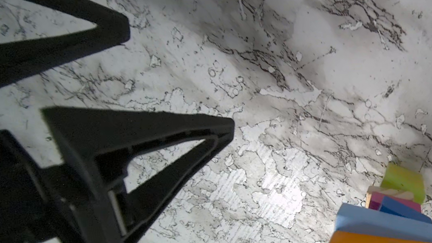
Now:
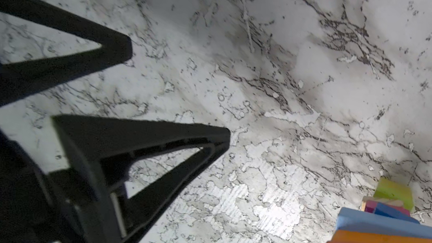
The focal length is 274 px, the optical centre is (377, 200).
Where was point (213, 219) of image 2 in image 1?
[211, 205]
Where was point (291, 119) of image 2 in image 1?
[289, 97]
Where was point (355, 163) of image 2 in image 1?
[361, 147]
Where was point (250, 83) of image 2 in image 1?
[242, 55]
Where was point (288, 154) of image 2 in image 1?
[287, 137]
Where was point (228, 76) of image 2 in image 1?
[218, 48]
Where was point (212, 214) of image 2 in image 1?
[210, 200]
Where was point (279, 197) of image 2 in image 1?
[279, 183]
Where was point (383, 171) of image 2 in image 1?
[392, 156]
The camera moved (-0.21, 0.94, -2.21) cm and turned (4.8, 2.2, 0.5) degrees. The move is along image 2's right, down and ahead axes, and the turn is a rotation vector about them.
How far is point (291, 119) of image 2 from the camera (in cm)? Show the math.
Same point in image 1: (289, 97)
Lens distortion: small, but non-square pixels can throw off triangulation
Depth by eye ≈ 23.6 cm
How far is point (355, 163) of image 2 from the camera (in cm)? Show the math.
Same point in image 1: (361, 147)
Lens distortion: small
With the camera's turn undone = (361, 147) rotated by (-4.8, -2.2, -0.5) degrees = (350, 171)
Disparity in y = 171 − 163 = 8 px, too small to triangulate
Depth by eye ≈ 24.3 cm
